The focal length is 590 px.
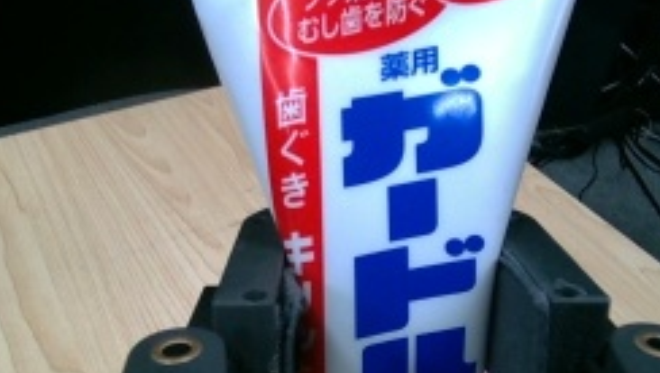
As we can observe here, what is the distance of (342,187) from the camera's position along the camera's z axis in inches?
2.99

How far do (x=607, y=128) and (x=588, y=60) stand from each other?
0.268 m

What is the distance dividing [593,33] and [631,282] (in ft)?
4.260

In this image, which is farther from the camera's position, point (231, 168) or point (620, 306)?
point (231, 168)

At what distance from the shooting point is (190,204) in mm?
392

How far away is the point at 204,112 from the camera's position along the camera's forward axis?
1.568 feet

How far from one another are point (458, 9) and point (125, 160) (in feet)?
1.265

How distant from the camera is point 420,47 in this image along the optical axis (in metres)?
0.070

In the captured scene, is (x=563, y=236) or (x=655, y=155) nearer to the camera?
(x=563, y=236)

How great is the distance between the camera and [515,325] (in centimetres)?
7.8

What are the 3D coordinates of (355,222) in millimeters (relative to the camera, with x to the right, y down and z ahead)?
(3, 5, 78)

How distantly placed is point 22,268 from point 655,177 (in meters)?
1.748

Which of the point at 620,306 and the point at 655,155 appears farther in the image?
the point at 655,155

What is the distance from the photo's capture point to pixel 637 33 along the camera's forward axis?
158.3 centimetres

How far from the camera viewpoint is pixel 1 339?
0.300 meters

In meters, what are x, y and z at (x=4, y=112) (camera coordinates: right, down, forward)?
(-0.371, -0.084, 0.674)

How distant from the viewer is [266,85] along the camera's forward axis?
0.236 ft

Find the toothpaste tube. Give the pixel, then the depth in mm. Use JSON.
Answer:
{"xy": [401, 236], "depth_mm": 79}
